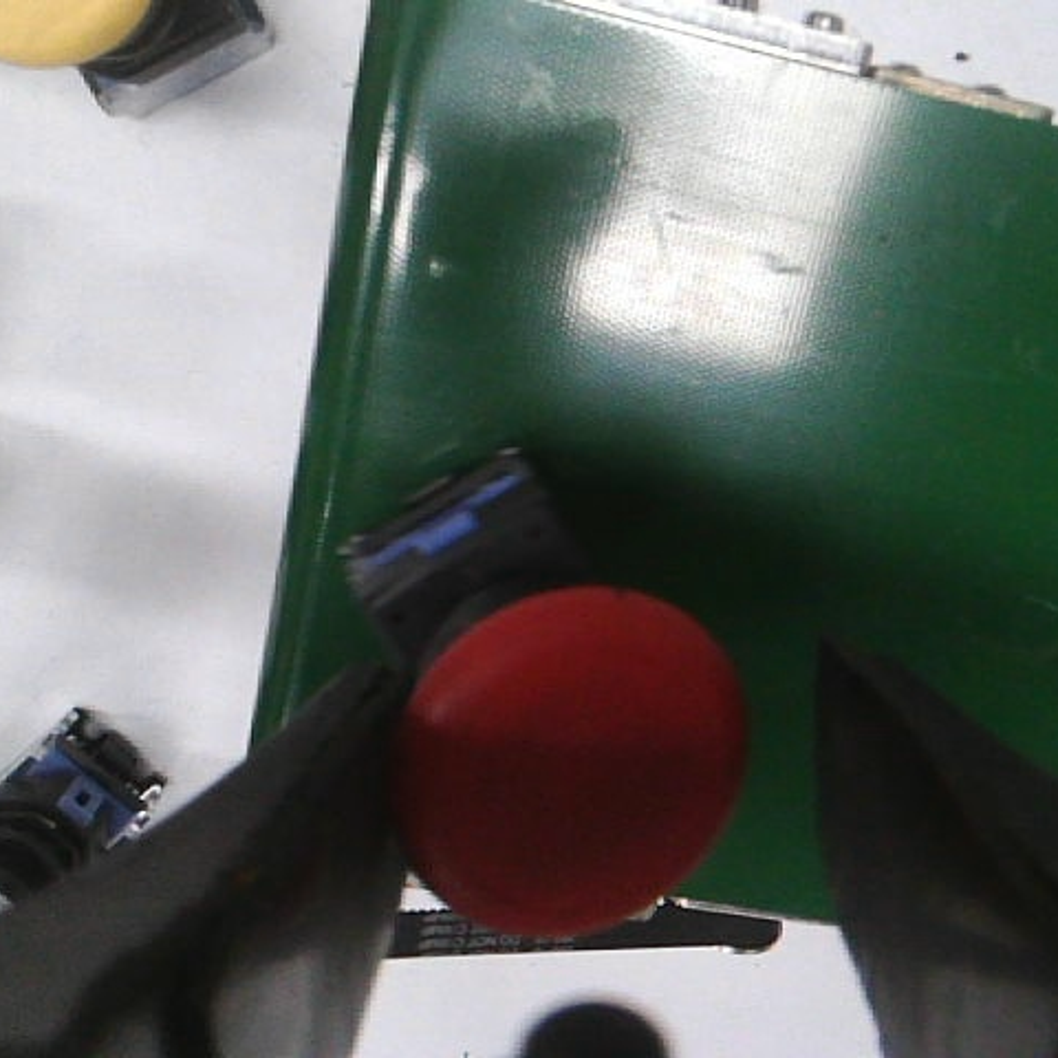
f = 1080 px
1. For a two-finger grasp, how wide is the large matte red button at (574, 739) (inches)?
1.4 inches
